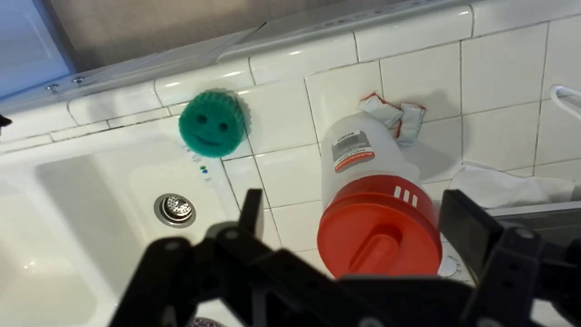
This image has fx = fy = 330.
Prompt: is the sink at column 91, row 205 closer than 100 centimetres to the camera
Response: yes

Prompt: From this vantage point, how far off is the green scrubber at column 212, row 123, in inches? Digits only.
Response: 19.6

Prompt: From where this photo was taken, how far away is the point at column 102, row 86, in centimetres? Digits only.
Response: 57.5

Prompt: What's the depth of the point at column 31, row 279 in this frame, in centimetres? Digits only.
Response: 97.8

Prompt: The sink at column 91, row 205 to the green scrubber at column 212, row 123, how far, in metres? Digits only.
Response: 0.483

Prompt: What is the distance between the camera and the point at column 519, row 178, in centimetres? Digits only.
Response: 54.4

